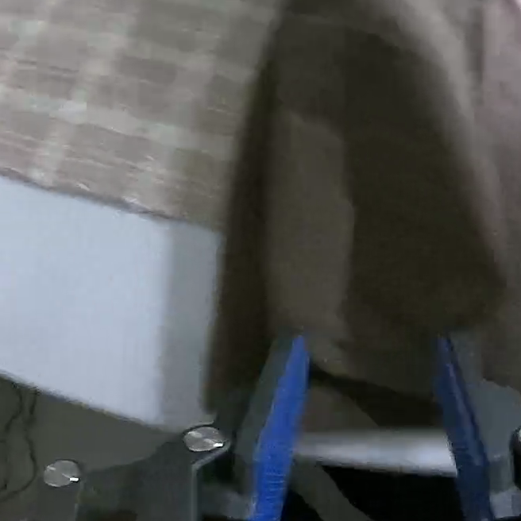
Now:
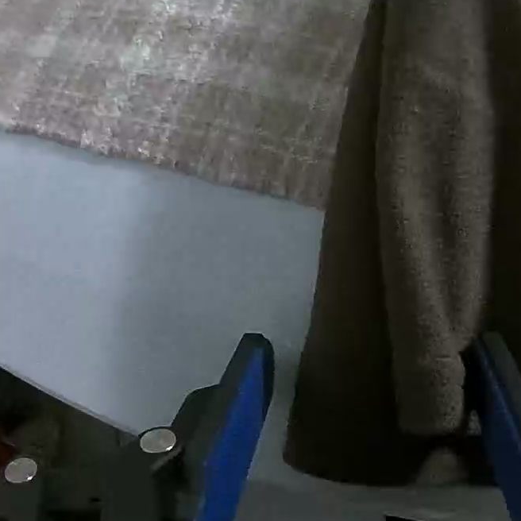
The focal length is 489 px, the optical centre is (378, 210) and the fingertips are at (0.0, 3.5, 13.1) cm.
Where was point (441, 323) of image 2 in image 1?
[312, 321]
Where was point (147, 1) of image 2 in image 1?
[81, 61]
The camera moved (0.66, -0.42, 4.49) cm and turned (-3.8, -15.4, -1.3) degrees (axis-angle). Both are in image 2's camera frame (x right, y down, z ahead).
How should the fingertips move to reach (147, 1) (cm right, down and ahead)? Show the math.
Match in image 1: (81, 61)
Lens distortion: too large to triangulate
Estimated depth ≈ 13.7 cm
Right of the camera ≈ -7.6 cm
Down from the camera ≈ -6.8 cm
Offset = (right, down, depth) - fingertips = (-7.6, -6.8, 13.7) - (0.0, 3.5, 13.1) = (-7.6, -10.3, 0.6) cm
Is that point where the fingertips would close? no
